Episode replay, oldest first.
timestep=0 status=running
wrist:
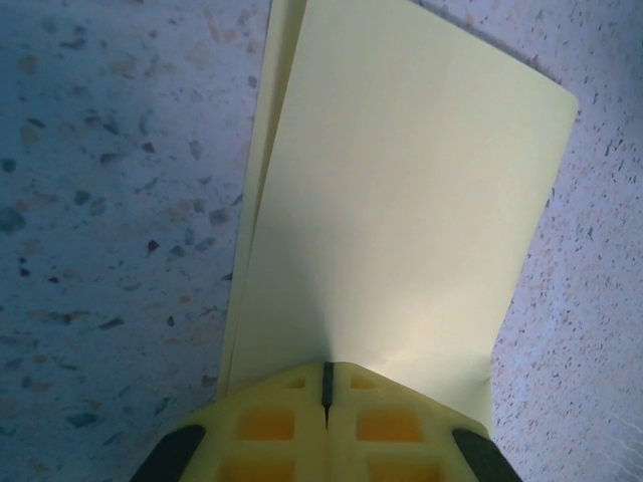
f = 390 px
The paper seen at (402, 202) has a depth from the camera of 91 mm.
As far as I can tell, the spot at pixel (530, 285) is 138 mm from the camera.
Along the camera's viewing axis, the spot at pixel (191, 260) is 67 mm out.
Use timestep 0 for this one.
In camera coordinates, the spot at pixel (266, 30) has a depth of 63 mm.
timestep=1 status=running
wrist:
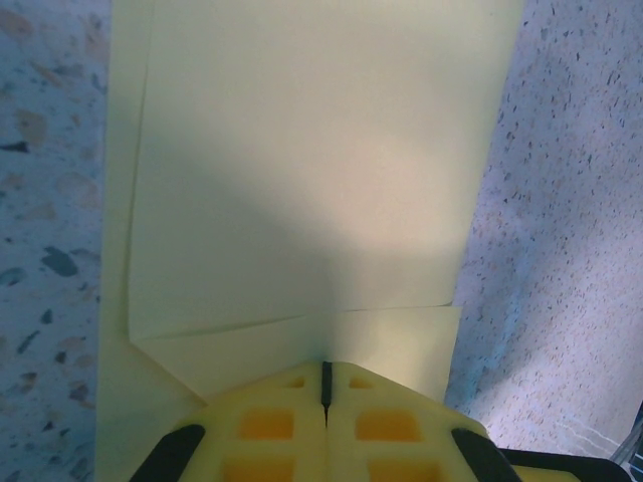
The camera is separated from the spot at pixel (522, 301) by 159 mm.
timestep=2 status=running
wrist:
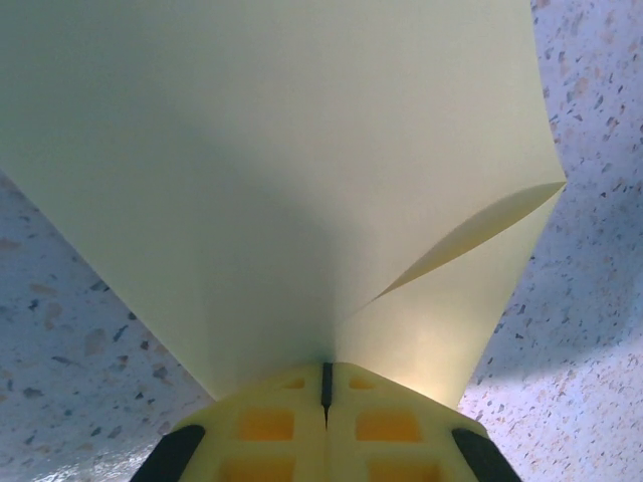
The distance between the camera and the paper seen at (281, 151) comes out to 70 mm.
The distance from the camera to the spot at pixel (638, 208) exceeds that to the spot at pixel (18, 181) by 66 mm.
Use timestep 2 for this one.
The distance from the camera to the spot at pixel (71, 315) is 65 mm.
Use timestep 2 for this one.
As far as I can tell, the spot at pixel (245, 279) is 76 mm from the camera.
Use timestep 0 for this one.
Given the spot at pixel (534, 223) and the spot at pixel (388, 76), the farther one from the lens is the spot at pixel (534, 223).
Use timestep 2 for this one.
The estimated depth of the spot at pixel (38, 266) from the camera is 61 mm.
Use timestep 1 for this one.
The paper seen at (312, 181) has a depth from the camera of 78 mm.
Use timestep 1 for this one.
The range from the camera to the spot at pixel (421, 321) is 116 mm.
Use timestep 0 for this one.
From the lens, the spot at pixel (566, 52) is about 110 mm away.
